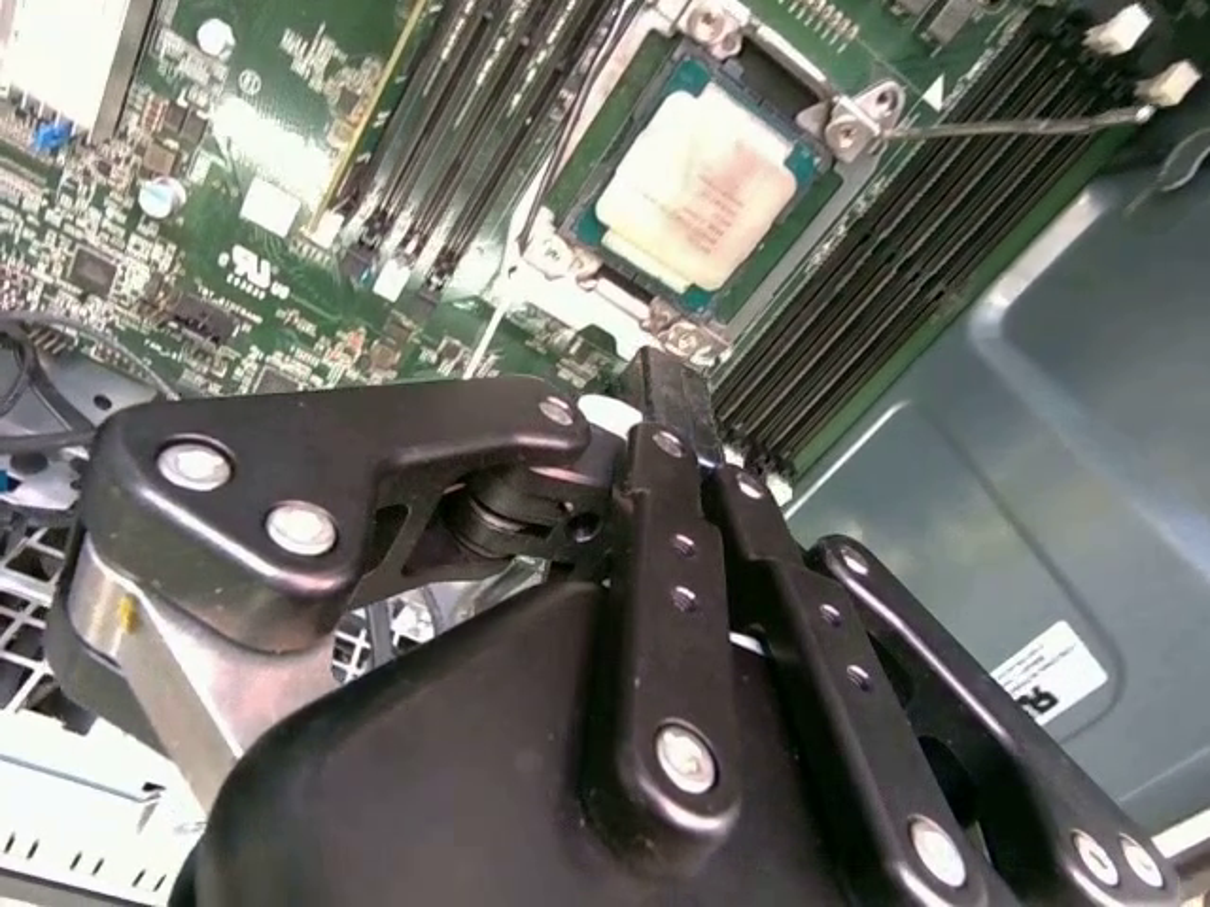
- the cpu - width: 1.7 in.
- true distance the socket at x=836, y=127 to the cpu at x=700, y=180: 1.5 in.
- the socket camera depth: 7.6 in.
